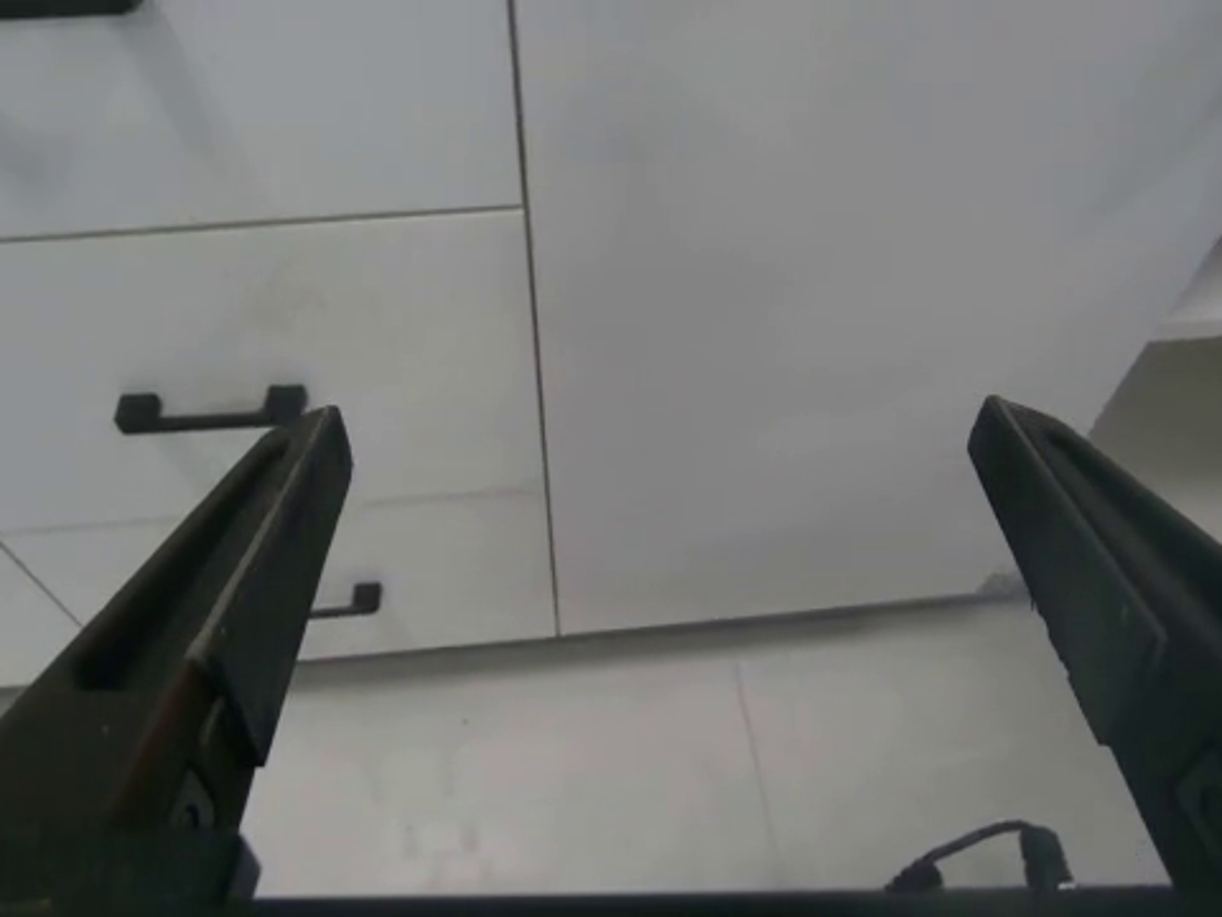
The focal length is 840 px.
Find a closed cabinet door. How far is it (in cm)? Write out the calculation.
Position in the image: (813, 281)
Opposite edges: (542, 316), (1195, 274)
Span in pixels = sqrt((1195 - 542)**2 + (316 - 274)**2) = 654 px
Actual span ~ 39.8 cm
Distance from the camera = focal length * actual span / span in pixels = 840 * 39.8 / 654 = 51.1 cm
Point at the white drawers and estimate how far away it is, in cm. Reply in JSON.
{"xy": [174, 304], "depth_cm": 43.7}
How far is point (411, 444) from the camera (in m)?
0.541
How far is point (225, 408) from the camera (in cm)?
49.9
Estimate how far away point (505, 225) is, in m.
0.423
